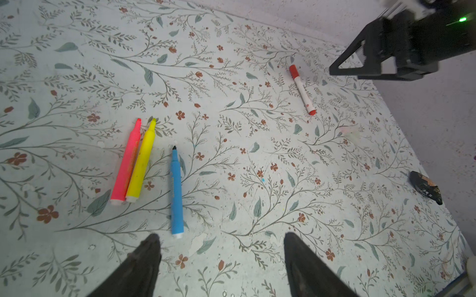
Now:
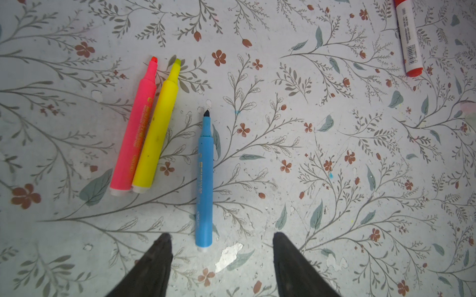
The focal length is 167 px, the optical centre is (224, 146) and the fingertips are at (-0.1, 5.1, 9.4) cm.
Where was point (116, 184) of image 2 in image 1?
[115, 196]
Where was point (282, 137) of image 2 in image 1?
[226, 158]
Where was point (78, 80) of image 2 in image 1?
[88, 136]
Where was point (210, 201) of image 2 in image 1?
[180, 204]
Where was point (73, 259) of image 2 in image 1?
[80, 258]
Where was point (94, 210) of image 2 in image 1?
[97, 219]
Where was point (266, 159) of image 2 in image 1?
[217, 173]
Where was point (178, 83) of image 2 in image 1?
[154, 132]
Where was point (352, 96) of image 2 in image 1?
[268, 130]
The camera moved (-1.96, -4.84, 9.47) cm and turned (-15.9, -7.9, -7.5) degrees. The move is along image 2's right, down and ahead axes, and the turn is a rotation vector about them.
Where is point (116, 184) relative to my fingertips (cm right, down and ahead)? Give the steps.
In image 1: (115, 196)
Lens distortion: small
Without the rotation = (115, 196) rotated by (15.9, 7.9, 7.5) degrees = (146, 135)
Parallax in y = 135 - 184 = -49 px
Pixels from centre = 135 - 146 = -11 px
Depth = (focal length * move down - pixels from centre * move ahead) / parallax = (167 * (-4.84) - (-11) * 9.47) / (-49) = (-808.28 - (-104.17)) / (-49) = -704.11 / (-49) = 14.4 cm
Right of the camera: about -9.3 cm
Down from the camera: about 3.1 cm
From the fingertips = (right, down, depth) - fingertips = (-9.3, 3.1, 14.4) - (-0.1, 5.1, 9.4) = (-9.2, -2.0, 5.0) cm
Would closing now pinch that exact spot? no
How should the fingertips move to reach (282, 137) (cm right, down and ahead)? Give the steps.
In image 1: (226, 158)
Lens distortion: small
Without the rotation = (226, 158) rotated by (15.9, 7.9, 7.5) degrees = (251, 113)
Parallax in x = 251 - 282 = -31 px
Pixels from centre = 251 - 224 = 27 px
Depth = (focal length * move right - pixels from centre * move ahead) / parallax = (167 * (-1.96) - 27 * 9.47) / (-31) = (-327.32 - 255.69) / (-31) = -583.01 / (-31) = 18.8 cm
Right of the camera = (x - centre x) * depth / focal length = (282 - 224) * 18.8 / 167 = 6.5 cm
Down from the camera = (y - centre y) * depth / focal length = (137 - 146) * 18.8 / 167 = -1.0 cm
From the fingertips = (right, down, depth) - fingertips = (6.5, -1.0, 18.8) - (-0.1, 5.1, 9.4) = (6.6, -6.1, 9.4) cm
Would closing now pinch that exact spot? no
